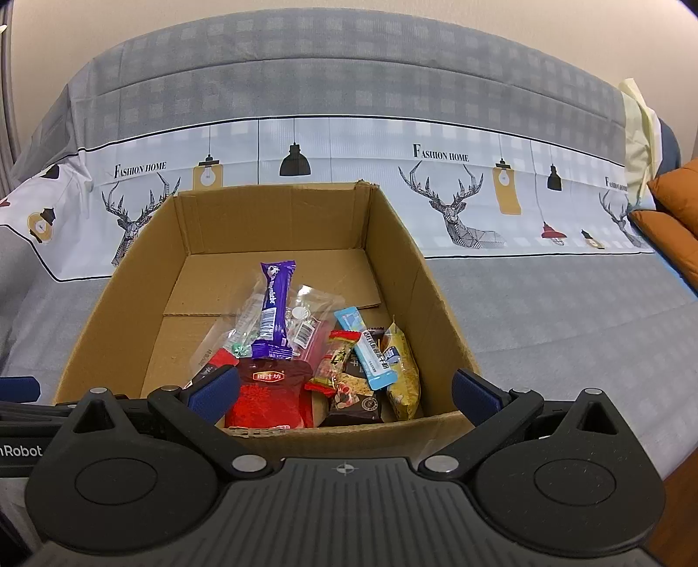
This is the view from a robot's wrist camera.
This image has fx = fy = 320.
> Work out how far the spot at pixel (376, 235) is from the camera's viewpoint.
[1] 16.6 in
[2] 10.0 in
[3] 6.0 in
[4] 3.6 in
1
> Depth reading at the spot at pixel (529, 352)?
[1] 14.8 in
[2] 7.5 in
1
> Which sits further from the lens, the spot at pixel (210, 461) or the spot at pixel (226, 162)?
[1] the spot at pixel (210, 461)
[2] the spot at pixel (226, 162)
2
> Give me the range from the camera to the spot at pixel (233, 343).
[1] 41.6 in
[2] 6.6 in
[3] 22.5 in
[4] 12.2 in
4
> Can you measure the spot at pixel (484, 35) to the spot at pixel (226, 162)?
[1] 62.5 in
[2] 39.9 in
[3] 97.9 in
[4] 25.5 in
4
